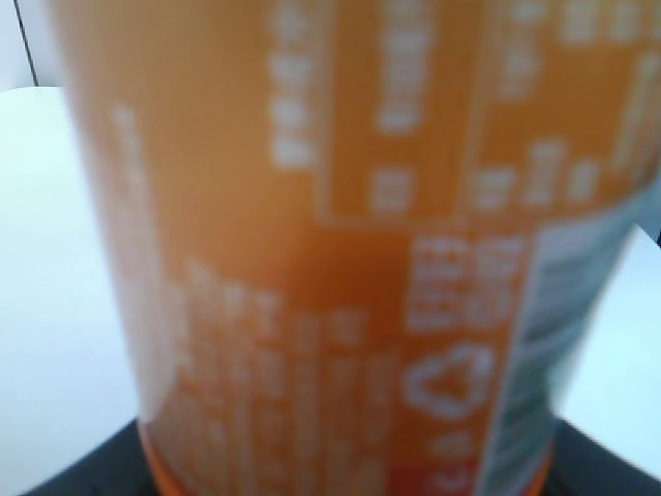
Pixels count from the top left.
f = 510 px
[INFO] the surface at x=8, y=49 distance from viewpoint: 59.5 cm
